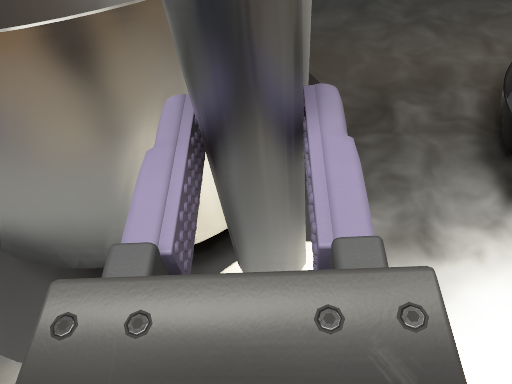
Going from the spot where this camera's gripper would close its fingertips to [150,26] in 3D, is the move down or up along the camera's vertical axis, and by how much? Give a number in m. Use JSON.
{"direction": "up", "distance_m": 0.071}

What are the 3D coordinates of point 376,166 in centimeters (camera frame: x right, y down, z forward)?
(14.6, -3.1, 49.5)

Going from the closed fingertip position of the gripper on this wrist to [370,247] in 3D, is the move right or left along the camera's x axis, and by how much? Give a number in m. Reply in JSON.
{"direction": "right", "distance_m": 0.024}

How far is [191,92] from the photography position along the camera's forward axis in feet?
0.350

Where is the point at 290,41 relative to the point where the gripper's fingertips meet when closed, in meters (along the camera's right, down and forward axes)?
(0.009, -0.008, -0.036)

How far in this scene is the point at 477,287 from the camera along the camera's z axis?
391mm

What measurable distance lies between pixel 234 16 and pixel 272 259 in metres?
0.100

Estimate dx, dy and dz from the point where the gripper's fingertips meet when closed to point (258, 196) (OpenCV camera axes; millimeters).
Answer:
(2, 27, 0)

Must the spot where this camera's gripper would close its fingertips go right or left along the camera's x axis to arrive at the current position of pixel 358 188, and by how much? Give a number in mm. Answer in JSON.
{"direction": "right", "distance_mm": 24}

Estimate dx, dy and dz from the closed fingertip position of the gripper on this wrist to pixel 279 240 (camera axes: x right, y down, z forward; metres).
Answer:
(0.010, 0.043, 0.022)

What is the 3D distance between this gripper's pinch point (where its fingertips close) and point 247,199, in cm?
2.8

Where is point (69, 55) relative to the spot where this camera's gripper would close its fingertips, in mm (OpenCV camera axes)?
(-104, -52, 103)

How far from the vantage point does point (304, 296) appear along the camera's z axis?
68mm

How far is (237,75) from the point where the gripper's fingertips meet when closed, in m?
0.036

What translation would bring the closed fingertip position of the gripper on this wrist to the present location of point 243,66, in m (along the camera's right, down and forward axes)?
(-0.002, -0.002, -0.038)

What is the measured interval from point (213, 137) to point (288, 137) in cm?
2.1

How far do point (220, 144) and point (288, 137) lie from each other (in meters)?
0.019

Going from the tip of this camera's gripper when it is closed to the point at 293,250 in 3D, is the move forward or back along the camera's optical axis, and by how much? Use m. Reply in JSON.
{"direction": "forward", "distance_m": 0.033}

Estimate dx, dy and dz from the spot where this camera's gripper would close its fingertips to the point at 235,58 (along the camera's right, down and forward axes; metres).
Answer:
(-0.003, -0.003, -0.039)

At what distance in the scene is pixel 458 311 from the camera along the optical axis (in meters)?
0.379
